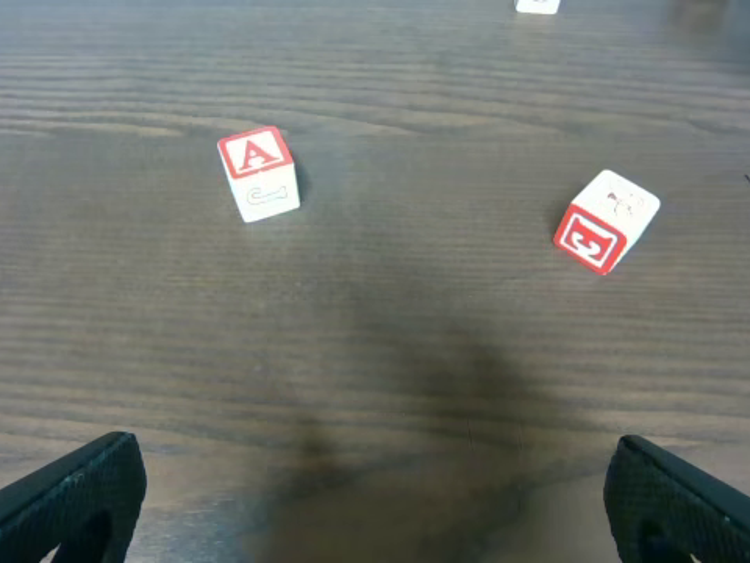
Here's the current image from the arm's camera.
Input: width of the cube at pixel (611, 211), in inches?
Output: Roughly 1.2 inches.
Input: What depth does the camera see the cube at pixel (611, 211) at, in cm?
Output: Roughly 22.1 centimeters.
